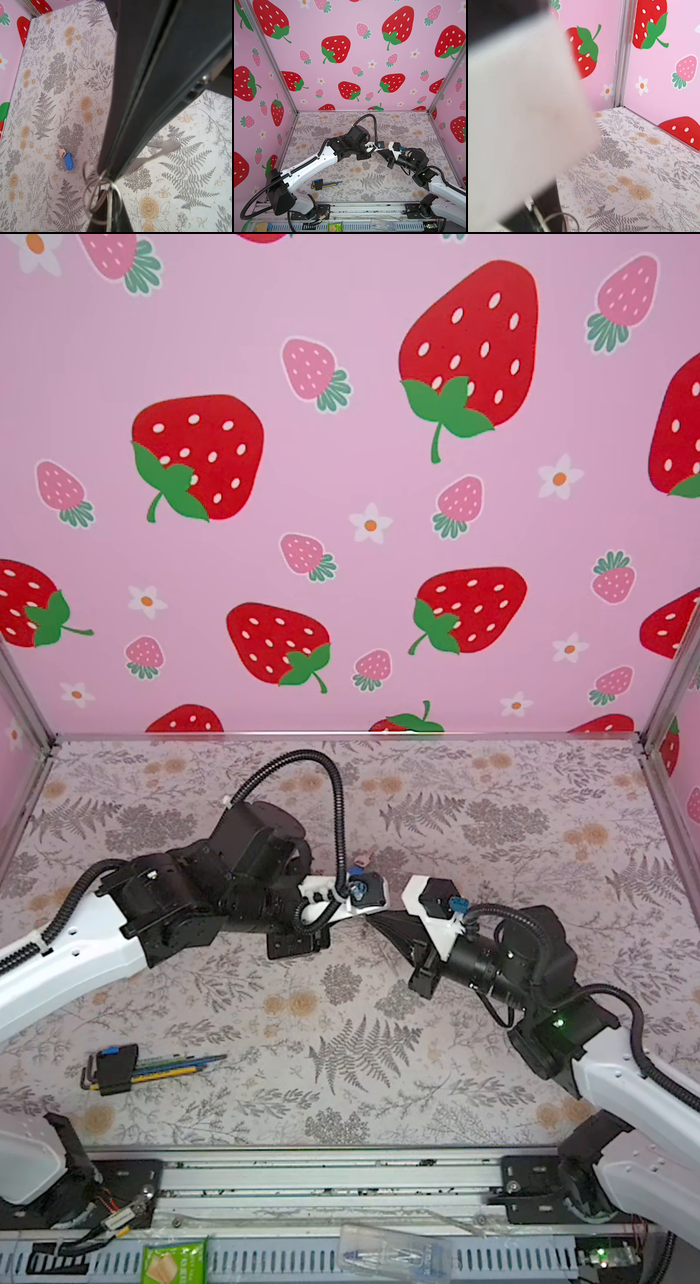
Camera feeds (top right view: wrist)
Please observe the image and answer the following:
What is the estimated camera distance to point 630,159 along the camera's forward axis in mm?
603

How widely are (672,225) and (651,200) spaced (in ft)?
0.207

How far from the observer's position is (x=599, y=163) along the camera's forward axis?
58.0 centimetres

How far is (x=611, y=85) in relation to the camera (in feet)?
2.993

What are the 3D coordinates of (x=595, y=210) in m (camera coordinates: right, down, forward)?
(0.020, 0.169, 0.445)

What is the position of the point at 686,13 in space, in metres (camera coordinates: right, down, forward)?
(0.267, -0.252, 0.662)

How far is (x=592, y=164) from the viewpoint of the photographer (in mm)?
575

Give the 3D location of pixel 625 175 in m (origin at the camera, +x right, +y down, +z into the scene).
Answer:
(0.092, 0.129, 0.542)

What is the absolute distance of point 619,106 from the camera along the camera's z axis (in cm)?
93.2

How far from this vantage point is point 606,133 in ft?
2.330

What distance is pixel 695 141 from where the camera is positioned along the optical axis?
2.264 ft

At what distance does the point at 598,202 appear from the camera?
1.527ft

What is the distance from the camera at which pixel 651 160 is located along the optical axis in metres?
0.600
